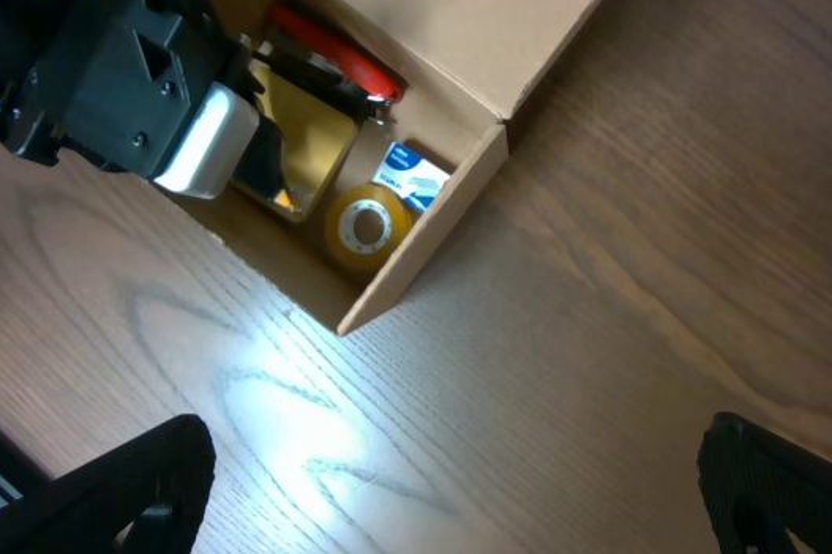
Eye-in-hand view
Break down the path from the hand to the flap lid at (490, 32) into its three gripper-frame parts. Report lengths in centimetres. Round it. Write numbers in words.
two centimetres right, seven centimetres up, nineteen centimetres forward
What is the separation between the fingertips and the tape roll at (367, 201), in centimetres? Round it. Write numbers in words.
twenty-six centimetres
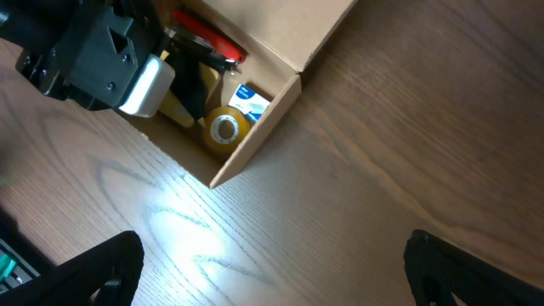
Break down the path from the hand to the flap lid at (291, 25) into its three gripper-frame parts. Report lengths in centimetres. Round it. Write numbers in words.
two centimetres right, seven centimetres up, nineteen centimetres forward
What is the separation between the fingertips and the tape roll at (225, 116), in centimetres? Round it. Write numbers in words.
twenty-six centimetres
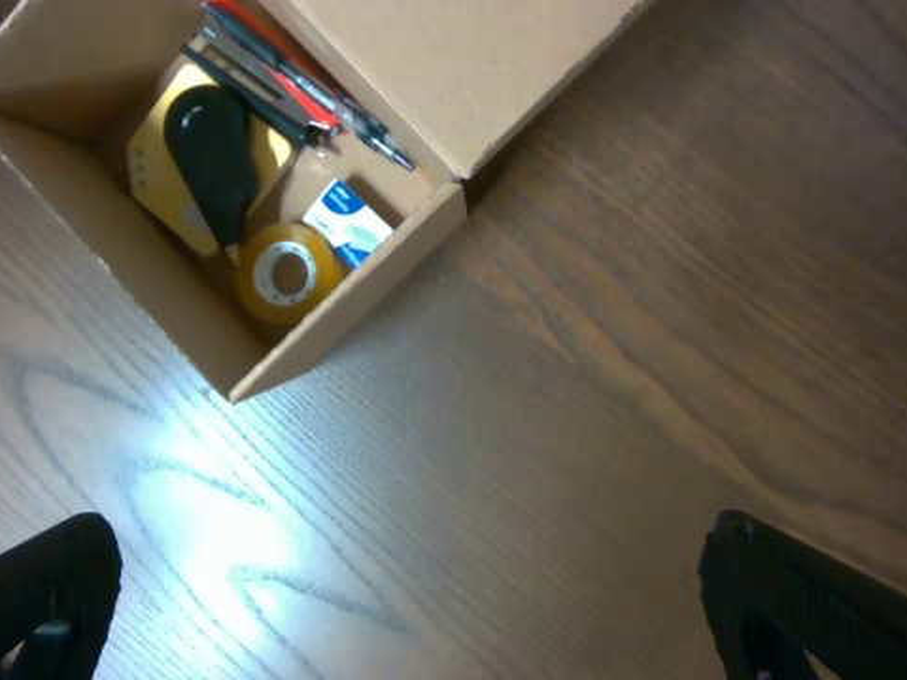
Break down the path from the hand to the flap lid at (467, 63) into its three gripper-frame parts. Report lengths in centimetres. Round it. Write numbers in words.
two centimetres right, seven centimetres up, eighteen centimetres forward
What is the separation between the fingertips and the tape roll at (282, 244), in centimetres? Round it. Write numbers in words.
twenty-six centimetres
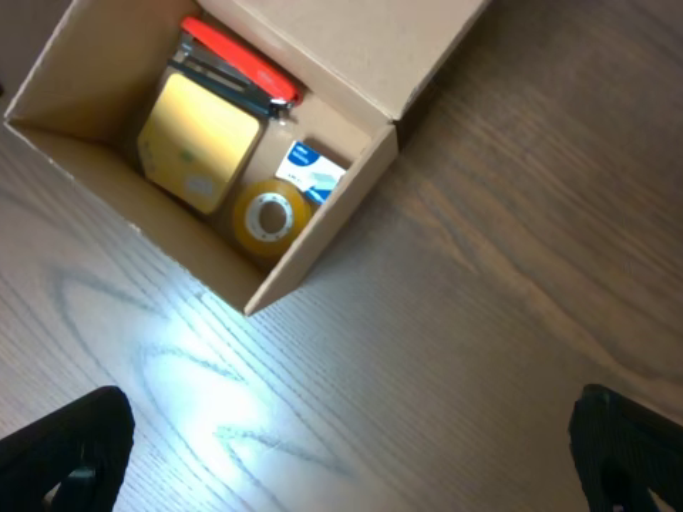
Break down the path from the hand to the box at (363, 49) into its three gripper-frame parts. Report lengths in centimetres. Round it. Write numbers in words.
one centimetre right, seven centimetres up, nineteen centimetres forward
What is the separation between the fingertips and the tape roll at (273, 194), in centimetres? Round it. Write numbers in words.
twenty-six centimetres
